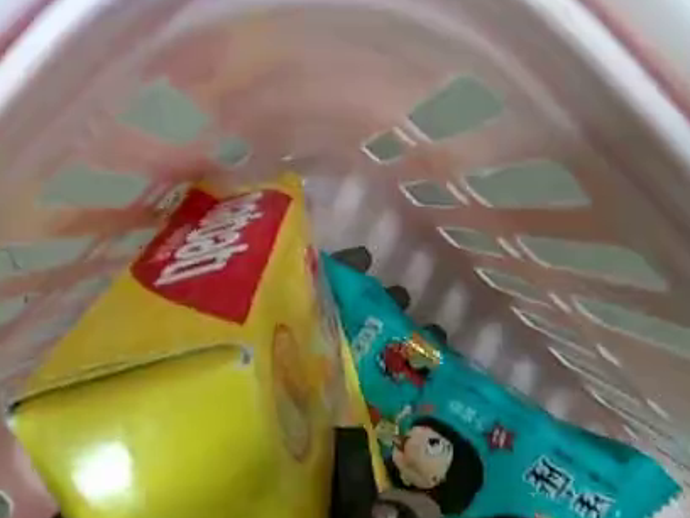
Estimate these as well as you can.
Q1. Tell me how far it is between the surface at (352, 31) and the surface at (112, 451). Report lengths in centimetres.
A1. 6.4

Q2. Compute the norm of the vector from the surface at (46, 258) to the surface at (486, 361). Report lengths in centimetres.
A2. 15.5

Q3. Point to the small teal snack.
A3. (491, 449)

